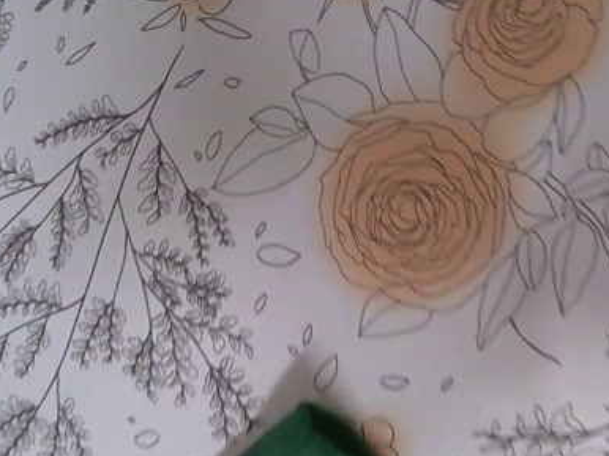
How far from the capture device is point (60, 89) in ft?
0.508

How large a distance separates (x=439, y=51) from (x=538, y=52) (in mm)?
19

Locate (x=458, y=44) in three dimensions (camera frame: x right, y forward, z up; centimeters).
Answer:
(3.0, 12.1, 3.6)

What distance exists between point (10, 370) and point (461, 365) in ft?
0.380

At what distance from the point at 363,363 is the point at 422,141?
0.048 meters

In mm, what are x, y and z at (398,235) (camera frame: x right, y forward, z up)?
(19, 126, -2)

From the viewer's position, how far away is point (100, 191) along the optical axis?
15.1 cm

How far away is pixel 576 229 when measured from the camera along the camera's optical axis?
0.114 metres

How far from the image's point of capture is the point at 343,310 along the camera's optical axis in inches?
5.12

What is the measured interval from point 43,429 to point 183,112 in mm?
89

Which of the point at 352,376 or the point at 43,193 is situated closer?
the point at 352,376

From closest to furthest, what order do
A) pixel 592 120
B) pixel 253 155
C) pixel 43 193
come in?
pixel 592 120
pixel 253 155
pixel 43 193

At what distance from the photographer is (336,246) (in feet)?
0.428

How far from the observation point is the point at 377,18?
127mm

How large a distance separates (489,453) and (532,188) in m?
0.054

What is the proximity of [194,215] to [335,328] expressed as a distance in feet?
0.136

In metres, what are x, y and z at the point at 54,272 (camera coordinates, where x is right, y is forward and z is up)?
(-0.062, 0.157, -0.011)

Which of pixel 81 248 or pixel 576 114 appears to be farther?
pixel 81 248

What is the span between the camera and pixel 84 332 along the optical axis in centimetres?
15.4

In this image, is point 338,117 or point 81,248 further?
point 81,248

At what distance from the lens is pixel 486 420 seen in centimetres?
12.0

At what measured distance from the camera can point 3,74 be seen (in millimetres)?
161

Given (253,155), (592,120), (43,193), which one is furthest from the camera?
(43,193)
